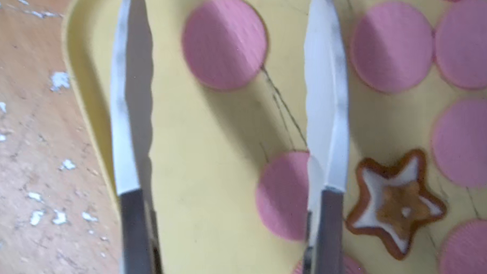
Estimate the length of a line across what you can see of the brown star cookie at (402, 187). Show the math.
Real size ~ 4.7 cm
Endpoints: (359, 234), (427, 162)
Size in the image = sqrt((427 - 359)**2 + (234 - 162)**2) = 99 px
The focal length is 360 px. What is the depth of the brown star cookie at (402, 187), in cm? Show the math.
Distance from the camera = focal length * real size / size in the image = 360 * 4.7 / 99 = 17.1 cm
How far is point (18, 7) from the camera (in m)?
0.182
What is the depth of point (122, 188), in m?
0.093
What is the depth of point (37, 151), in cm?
18.5
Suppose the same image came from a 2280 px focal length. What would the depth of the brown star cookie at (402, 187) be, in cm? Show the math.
Distance from the camera = focal length * real size / size in the image = 2280 * 4.7 / 99 = 108.2 cm
